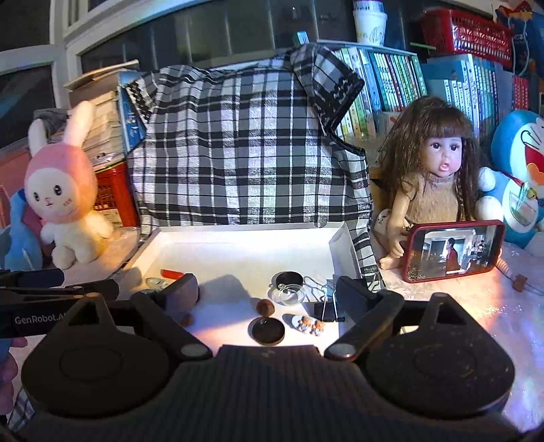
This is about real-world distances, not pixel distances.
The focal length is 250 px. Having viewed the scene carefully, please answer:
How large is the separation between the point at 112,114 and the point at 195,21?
407 millimetres

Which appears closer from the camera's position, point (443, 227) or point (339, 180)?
point (443, 227)

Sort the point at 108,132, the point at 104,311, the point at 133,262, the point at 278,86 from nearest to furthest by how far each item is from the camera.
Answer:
the point at 104,311, the point at 133,262, the point at 278,86, the point at 108,132

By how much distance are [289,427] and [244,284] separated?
28.7cm

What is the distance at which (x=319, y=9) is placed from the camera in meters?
0.496

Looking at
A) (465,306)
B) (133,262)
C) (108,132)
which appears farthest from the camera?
(108,132)

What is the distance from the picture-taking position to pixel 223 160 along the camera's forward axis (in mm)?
387

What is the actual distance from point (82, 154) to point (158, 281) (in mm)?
263

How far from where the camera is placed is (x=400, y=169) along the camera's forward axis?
32.2 centimetres

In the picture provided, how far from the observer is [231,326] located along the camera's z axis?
257 millimetres

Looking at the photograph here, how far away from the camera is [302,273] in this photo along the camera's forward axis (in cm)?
32.3

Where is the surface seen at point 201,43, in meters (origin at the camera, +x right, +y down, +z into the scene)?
(-0.191, -0.492, 0.585)

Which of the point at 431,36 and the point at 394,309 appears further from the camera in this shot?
the point at 431,36

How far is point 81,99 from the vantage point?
40.5 cm

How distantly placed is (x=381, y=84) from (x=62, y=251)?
682 millimetres

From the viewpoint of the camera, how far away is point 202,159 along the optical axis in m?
0.377

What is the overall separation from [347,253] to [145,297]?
0.278 m

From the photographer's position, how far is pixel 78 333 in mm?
51

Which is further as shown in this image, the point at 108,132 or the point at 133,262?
the point at 108,132

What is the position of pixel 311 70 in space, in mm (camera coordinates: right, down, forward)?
(59, -203, 308)

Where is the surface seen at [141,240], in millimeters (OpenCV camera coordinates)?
(-228, 45, 412)

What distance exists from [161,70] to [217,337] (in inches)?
17.80

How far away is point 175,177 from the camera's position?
393 millimetres
